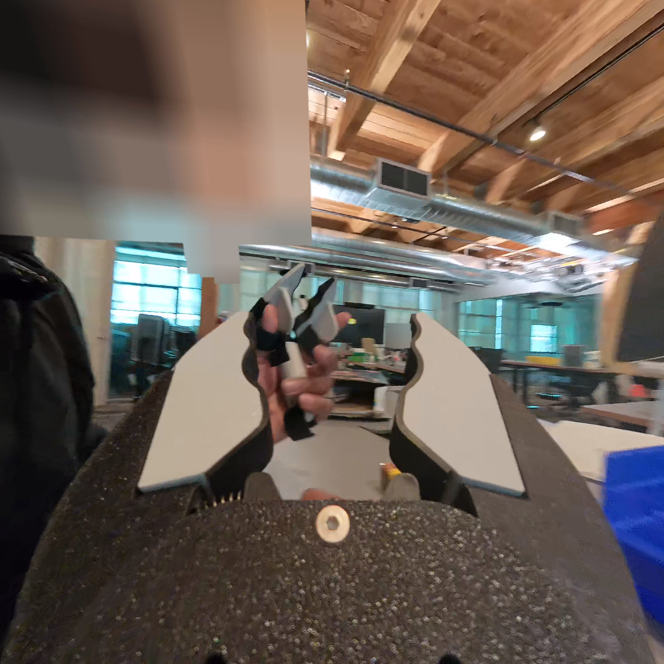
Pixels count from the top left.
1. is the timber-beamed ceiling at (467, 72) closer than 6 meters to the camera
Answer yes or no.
Yes.
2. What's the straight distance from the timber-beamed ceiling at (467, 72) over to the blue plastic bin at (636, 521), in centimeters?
My estimate is 348 centimeters.
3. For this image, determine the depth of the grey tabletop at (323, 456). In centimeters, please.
Approximately 43 centimeters.
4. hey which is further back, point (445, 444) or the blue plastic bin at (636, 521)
The blue plastic bin at (636, 521) is farther.
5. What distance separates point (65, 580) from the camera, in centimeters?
5 centimeters from the camera.
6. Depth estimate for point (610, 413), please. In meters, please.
Maybe 1.40 meters.
